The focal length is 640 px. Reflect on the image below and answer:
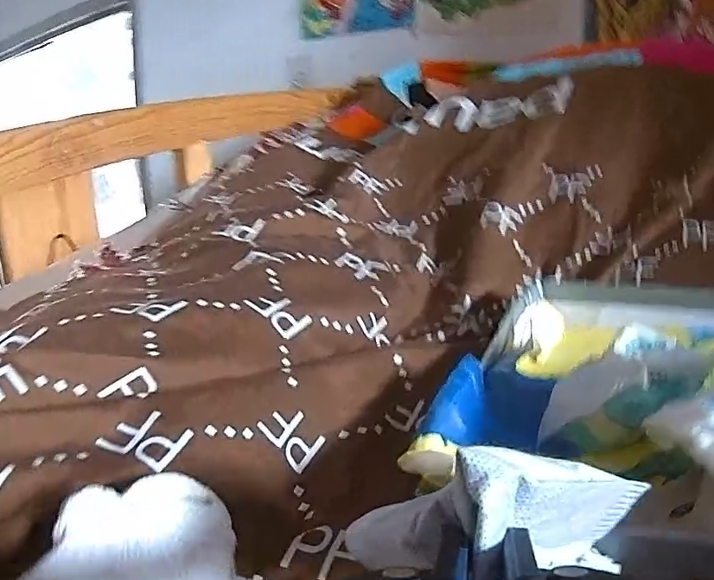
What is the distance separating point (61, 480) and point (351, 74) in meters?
1.140

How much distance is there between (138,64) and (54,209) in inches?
42.57

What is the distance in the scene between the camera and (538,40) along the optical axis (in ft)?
3.486

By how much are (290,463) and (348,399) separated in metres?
0.054

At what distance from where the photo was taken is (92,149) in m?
0.595

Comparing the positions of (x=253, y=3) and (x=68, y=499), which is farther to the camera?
(x=253, y=3)

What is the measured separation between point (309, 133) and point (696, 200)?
0.520 metres

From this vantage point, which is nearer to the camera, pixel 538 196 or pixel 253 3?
pixel 538 196

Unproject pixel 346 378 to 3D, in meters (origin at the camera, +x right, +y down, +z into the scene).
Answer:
(-0.006, 0.046, 0.338)

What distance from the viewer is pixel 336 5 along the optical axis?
121.5 centimetres

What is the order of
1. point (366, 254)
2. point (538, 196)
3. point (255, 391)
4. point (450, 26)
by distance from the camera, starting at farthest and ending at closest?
point (450, 26) > point (538, 196) > point (366, 254) > point (255, 391)

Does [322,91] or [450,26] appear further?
[450,26]

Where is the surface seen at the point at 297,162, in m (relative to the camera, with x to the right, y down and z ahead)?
(-0.070, -0.144, 0.718)

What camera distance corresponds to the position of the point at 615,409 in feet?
0.925

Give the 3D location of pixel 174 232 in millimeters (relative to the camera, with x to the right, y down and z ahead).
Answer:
(-166, -54, 564)

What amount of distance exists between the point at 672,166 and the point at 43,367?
53.3cm

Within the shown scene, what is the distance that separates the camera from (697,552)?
0.193 metres

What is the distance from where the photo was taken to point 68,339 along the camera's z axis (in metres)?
0.299

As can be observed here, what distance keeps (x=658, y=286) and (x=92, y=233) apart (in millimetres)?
521

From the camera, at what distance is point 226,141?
832 mm

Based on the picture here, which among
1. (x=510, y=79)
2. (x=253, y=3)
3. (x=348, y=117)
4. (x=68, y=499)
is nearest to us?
(x=68, y=499)

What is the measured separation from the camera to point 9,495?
214mm

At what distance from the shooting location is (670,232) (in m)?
0.492
